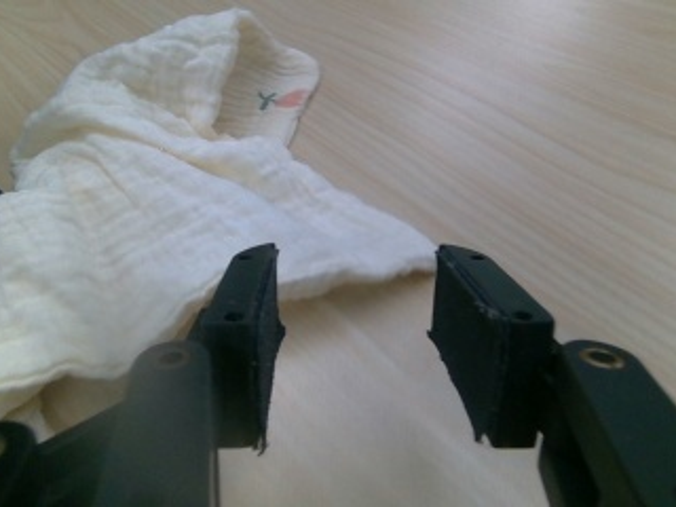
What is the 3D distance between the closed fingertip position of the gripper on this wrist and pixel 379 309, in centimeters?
6.0

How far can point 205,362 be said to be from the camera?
66 millimetres

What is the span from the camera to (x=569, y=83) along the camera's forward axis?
0.808 ft

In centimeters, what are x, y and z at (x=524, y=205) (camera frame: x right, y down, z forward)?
(7.8, -2.0, 19.6)

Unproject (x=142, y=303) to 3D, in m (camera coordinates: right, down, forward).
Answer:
(-0.063, 0.016, 0.145)

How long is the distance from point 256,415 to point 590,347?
5.3cm

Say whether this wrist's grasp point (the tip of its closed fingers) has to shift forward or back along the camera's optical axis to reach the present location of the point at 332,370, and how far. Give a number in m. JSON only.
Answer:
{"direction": "forward", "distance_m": 0.044}

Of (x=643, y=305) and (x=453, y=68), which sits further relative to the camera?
(x=453, y=68)

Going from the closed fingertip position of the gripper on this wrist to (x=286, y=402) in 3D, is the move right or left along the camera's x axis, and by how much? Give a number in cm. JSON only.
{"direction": "left", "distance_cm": 2.1}

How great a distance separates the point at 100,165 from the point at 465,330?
15.7 cm

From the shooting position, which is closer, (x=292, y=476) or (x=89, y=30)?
(x=292, y=476)

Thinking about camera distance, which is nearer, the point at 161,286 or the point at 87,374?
the point at 87,374

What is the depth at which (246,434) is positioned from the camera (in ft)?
0.24

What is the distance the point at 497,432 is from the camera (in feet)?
0.26

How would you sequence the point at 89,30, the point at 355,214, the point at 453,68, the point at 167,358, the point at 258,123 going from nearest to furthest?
the point at 167,358 < the point at 355,214 < the point at 258,123 < the point at 453,68 < the point at 89,30

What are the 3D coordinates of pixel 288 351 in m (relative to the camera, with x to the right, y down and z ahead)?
(-0.018, 0.035, 0.161)

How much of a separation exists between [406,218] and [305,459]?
0.10 meters

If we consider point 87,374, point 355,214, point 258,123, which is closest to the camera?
point 87,374

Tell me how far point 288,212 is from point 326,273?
0.04 m

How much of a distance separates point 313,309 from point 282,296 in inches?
0.63

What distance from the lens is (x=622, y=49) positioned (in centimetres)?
26.2

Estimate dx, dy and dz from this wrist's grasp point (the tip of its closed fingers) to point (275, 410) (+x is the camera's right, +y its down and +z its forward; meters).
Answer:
(-0.024, 0.043, 0.036)

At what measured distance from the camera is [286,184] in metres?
0.20

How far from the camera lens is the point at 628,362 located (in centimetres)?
6.8

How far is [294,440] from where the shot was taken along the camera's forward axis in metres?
0.14

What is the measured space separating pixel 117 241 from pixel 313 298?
7.5 cm

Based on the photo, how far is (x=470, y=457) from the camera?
138 mm
